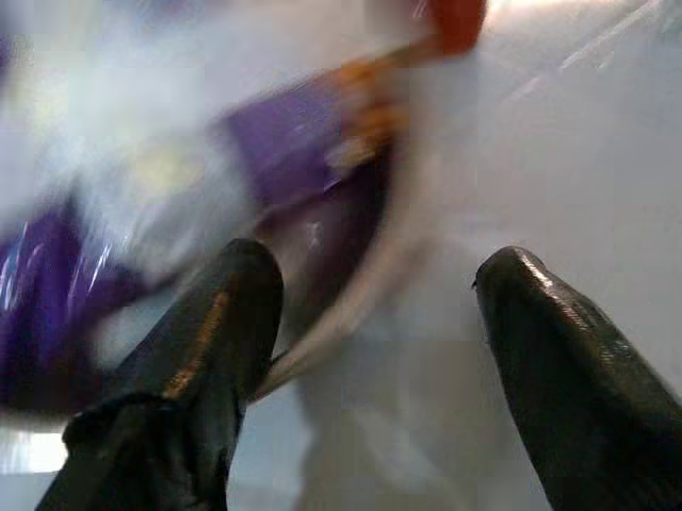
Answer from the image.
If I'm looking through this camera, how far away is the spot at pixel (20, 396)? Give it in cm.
10.2 centimeters
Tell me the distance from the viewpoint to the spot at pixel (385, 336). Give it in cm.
11.2 centimeters
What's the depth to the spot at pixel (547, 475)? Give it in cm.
7.2 centimeters
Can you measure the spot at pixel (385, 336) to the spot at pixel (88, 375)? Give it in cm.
7.4 centimeters
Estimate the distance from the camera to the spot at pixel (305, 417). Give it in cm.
10.3 centimeters
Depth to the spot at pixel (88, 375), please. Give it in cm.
10.5 centimeters
